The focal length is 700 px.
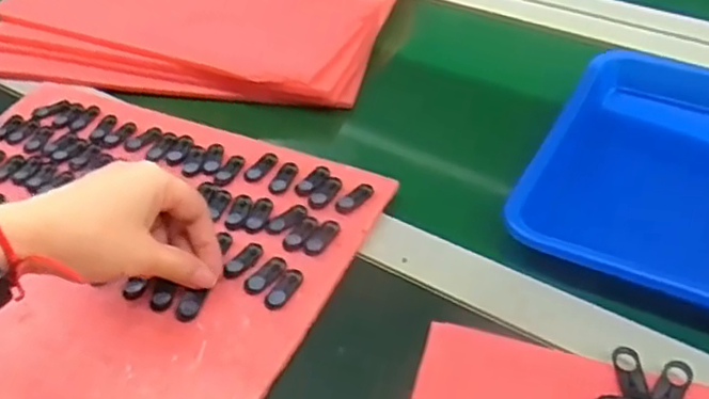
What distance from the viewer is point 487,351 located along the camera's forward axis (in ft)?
1.297

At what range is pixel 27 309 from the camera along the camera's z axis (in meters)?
0.436

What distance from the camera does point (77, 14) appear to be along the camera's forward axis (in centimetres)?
69.1

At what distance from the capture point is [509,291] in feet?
1.411

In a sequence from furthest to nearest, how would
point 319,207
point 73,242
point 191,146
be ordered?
point 191,146 > point 319,207 > point 73,242

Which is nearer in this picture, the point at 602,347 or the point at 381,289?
the point at 602,347

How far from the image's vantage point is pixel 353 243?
46.3 centimetres

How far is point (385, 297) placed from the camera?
438 mm

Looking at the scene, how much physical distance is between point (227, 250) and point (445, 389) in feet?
0.563

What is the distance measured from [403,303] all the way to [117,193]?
17.9 cm

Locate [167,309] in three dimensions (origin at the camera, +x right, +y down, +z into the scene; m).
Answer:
(-0.115, 0.068, 0.431)

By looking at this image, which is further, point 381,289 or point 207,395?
point 381,289

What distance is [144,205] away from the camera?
390 mm

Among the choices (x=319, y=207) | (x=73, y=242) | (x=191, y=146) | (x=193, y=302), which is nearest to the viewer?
(x=73, y=242)

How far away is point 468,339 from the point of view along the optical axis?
0.402m

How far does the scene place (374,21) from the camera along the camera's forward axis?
66.6 cm

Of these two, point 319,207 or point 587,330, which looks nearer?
point 587,330

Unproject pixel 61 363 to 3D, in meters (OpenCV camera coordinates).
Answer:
(-0.171, 0.096, 0.410)

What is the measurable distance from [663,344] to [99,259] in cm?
31.3

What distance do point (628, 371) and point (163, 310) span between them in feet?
0.890

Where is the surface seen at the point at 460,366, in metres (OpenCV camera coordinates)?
(0.059, 0.093, 0.389)

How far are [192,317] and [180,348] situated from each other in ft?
0.072

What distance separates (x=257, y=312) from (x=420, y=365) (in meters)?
0.104
